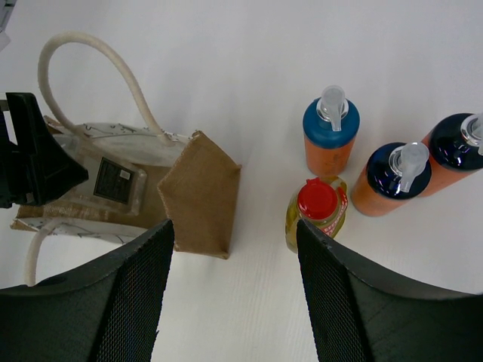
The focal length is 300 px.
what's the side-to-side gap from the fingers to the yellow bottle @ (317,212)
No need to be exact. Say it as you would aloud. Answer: six centimetres to the right
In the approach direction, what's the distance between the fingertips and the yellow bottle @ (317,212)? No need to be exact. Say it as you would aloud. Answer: four centimetres
